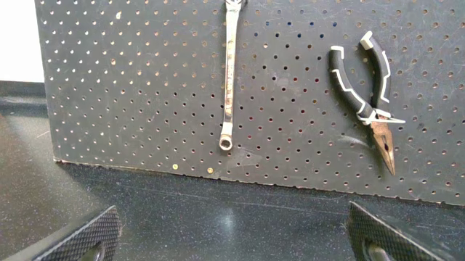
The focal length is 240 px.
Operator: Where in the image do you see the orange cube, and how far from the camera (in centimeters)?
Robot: can't see any orange cube
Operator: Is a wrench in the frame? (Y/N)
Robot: Y
